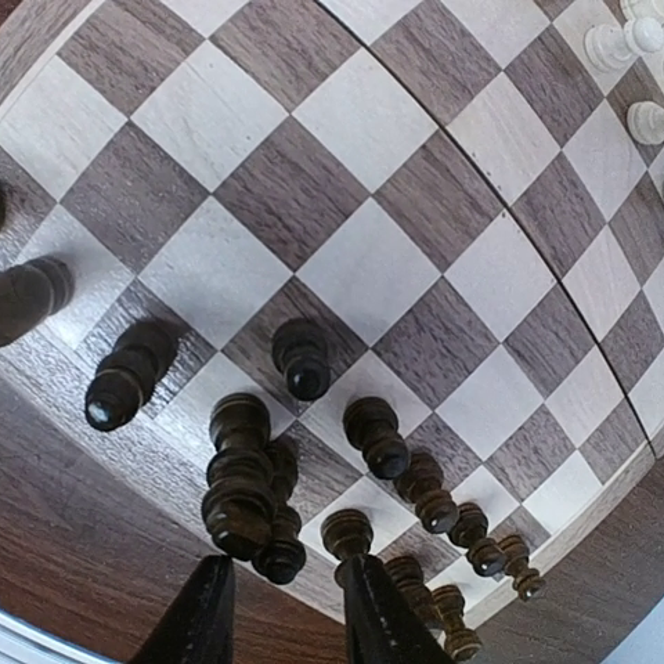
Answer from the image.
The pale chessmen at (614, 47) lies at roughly 10.3 cm from the camera.
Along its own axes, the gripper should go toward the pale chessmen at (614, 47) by 10.2 cm right and 12.6 cm up.
